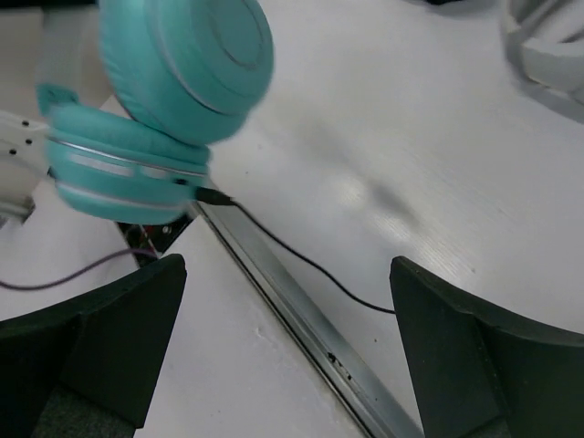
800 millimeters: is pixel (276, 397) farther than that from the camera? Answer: no
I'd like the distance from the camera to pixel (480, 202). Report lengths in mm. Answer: 344 millimeters
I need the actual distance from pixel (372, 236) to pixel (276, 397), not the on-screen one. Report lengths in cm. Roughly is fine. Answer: 20 centimeters
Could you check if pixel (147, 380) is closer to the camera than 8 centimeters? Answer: no
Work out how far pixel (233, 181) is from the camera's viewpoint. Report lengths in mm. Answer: 499 millimeters
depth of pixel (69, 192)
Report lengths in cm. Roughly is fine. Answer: 19 centimeters
